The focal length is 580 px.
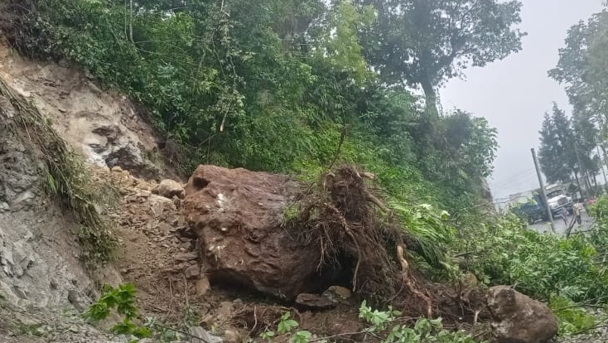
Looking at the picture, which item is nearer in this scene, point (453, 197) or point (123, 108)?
point (123, 108)

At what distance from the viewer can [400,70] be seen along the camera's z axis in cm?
2349

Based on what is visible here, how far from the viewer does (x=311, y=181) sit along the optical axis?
7543 mm

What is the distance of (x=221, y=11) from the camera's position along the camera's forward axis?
11.7 m

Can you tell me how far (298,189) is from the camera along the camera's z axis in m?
7.55

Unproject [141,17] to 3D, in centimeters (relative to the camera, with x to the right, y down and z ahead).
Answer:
(-304, -290, 1130)

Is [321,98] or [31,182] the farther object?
[321,98]

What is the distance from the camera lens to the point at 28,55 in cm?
941

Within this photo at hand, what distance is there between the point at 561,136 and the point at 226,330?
32.8 meters

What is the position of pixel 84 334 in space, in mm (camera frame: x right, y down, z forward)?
(-1792, 1337, 4930)

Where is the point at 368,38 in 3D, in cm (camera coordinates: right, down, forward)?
(239, -488, 2134)

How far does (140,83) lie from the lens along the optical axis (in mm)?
10307

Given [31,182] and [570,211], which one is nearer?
[31,182]

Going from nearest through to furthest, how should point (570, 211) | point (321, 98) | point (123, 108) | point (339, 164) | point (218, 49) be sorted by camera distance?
1. point (339, 164)
2. point (123, 108)
3. point (218, 49)
4. point (321, 98)
5. point (570, 211)

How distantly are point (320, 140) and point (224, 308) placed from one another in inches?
314

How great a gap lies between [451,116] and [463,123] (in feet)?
1.64

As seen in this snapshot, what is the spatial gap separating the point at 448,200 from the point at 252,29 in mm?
8710

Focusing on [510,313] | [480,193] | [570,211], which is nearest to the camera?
[510,313]

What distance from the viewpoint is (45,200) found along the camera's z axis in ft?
20.1

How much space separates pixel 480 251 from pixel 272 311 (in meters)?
3.30

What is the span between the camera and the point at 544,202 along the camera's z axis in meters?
22.3

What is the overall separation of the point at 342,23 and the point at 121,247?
452 inches

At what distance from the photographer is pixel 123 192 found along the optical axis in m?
8.01
